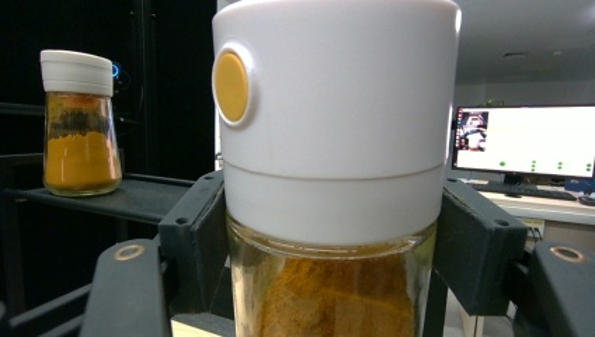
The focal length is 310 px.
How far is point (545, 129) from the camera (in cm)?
144.8
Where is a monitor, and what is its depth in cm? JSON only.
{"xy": [515, 141], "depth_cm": 151.9}
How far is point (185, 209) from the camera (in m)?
0.08
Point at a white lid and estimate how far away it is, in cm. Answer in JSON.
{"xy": [75, 72], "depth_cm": 27.9}
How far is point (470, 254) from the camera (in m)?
0.08
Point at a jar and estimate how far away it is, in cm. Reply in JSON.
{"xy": [82, 157], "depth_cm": 28.7}
